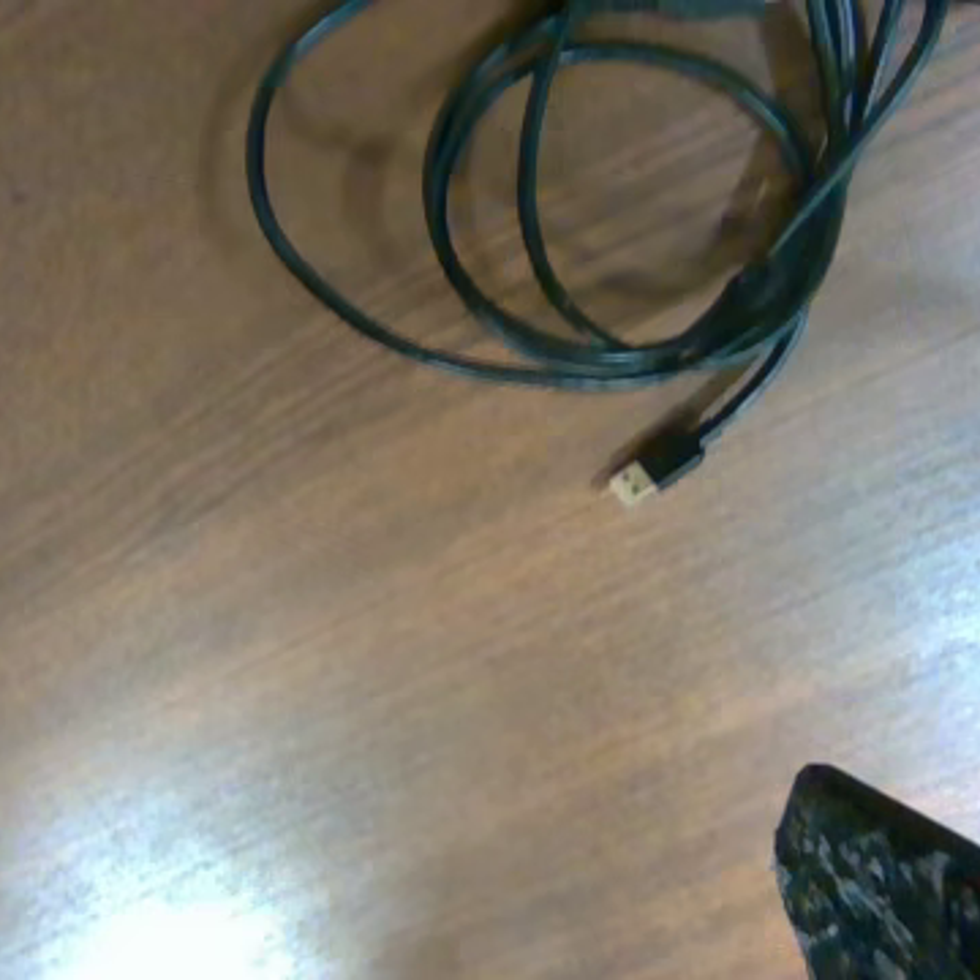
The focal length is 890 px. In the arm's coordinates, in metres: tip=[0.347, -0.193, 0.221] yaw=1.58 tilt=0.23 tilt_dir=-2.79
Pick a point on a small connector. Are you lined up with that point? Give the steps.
Small connector: at (665, 458)
Where the gripper would land: (423, 433)
Offset right in the picture ~ 0.085 m
Offset up in the picture ~ -0.006 m
Picture right, in the arm's axes = (cos(yaw), sin(yaw)) = (cos(1.58), sin(1.58)) = (-0.009, 1.000)
Picture up, in the arm's axes = (-sin(yaw), cos(yaw)) = (-1.000, -0.009)
Move = offset right * picture right + offset up * picture up = 0.085 * (-0.009, 1.000) + (-0.006) * (-1.000, -0.009) = (0.005, 0.085) m
Goal = tip + move = (0.347, -0.193) + (0.005, 0.085) = (0.352, -0.108) m
Length of the move = sqrt(0.005**2 + 0.085**2) = 0.085 m
Lined up (within 0.02 m)? 0.085 >= 0.02, so no
